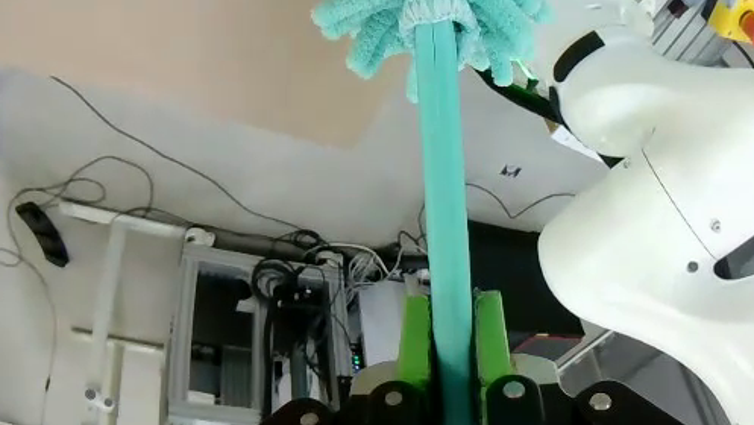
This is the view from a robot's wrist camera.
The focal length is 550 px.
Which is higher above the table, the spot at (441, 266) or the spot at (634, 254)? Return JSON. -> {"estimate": "spot at (441, 266)"}
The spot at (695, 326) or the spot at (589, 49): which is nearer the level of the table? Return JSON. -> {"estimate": "spot at (589, 49)"}
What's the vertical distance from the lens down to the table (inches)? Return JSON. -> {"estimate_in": 17.0}
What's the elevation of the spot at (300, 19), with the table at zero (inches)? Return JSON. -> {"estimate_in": 0.0}
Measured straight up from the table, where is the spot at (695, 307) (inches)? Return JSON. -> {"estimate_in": 11.9}
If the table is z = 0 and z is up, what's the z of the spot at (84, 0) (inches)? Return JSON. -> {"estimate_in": 0.0}
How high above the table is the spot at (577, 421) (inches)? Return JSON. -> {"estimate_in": 16.0}
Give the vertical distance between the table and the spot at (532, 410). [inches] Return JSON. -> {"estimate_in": 15.9}
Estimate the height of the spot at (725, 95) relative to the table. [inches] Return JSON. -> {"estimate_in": 7.2}
